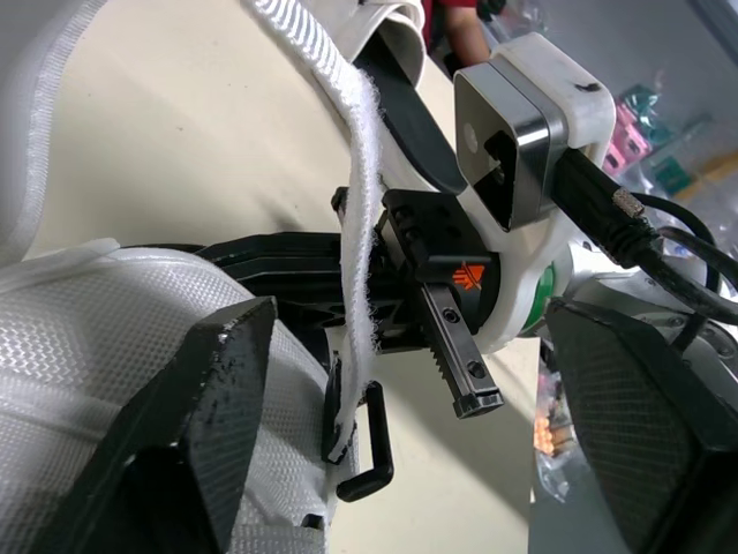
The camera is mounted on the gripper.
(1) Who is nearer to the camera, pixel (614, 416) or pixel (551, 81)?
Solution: Pixel (614, 416).
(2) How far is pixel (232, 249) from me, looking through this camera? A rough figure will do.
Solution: About 14 centimetres.
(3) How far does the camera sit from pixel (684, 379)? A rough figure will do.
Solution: About 7 centimetres.
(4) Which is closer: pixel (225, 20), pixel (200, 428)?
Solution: Pixel (200, 428).
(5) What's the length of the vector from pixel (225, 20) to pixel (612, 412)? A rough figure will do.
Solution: About 33 centimetres.
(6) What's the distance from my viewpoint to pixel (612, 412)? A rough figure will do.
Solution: About 8 centimetres.
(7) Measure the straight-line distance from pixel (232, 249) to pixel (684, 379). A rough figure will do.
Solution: About 12 centimetres.
